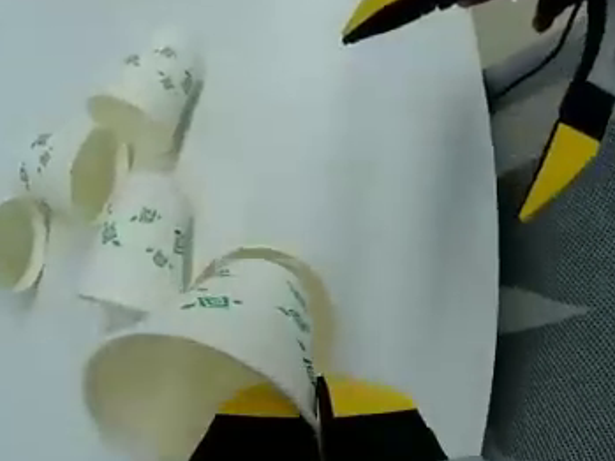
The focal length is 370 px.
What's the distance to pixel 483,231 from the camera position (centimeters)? 28.7 cm
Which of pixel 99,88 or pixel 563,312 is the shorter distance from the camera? pixel 99,88
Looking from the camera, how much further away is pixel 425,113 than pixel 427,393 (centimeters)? 4.9 cm
